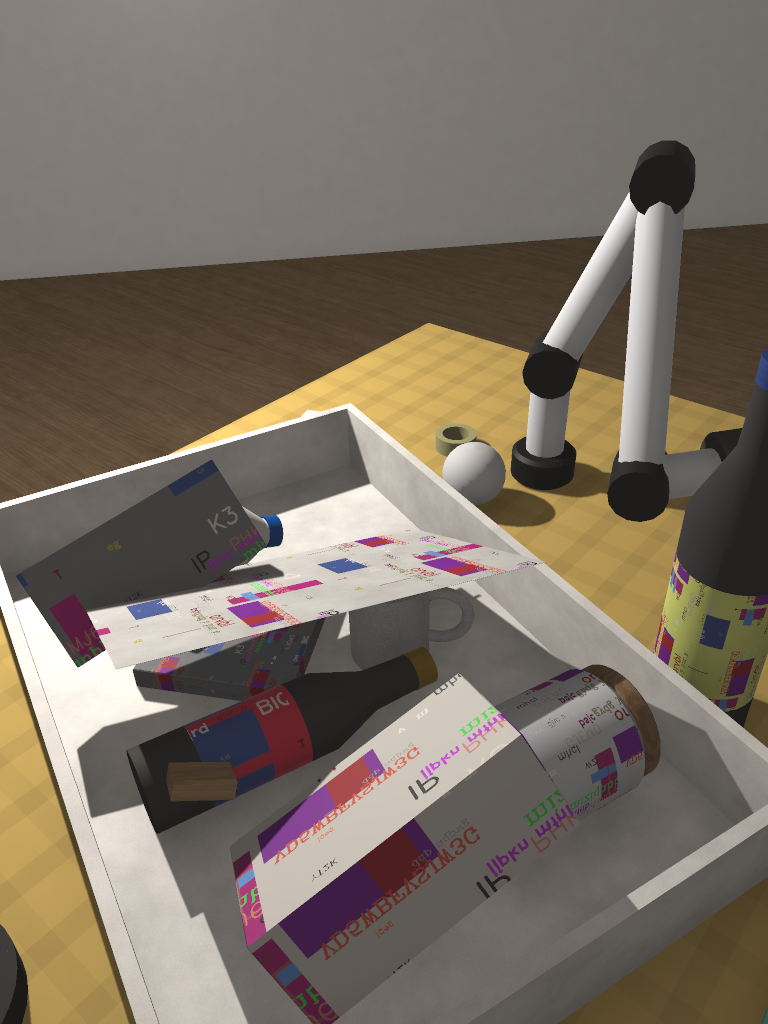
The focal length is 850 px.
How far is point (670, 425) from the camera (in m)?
1.044
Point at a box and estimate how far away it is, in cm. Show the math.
Pixel: (143, 556)
Opposite edges: (47, 621), (237, 499)
Size in the image = √((237 - 47)² + (621 - 499)²) = 226 px
True size ≈ 16.7 cm
Distance from the camera = focal length · true size / size in the image = 850 · 16.7 / 226 = 62.8 cm
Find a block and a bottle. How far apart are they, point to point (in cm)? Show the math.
Block: at (201, 781), depth ≈ 54.1 cm
Bottle: at (273, 731), depth ≈ 59.0 cm
Gap in the image plane ≈ 4.4 cm
Depth gap = 59.0 - 54.1 = 4.9 cm
Straight-line distance = √(gap in the image plane² + depth gap²) = √(4.4² + 4.9²) = 6.6 cm
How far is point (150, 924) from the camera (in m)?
0.534
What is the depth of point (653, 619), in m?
0.759
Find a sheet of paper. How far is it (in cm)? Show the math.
Pixel: (294, 592)
Opposite edges: (100, 636), (473, 544)
Size in the image = √((473 - 100)² + (636 - 544)²) = 384 px
True size ≈ 29.5 cm
Distance from the camera = focal length · true size / size in the image = 850 · 29.5 / 384 = 65.3 cm
